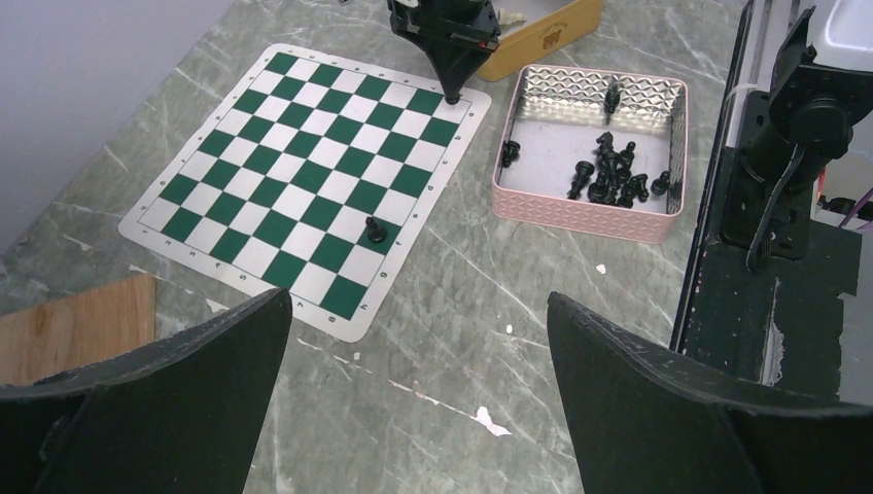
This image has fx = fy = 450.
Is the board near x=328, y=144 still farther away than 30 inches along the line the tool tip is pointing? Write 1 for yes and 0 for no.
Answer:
0
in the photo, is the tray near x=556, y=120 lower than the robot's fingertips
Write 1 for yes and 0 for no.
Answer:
0
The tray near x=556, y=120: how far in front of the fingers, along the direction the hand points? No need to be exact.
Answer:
14 inches
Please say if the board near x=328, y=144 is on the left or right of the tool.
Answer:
left
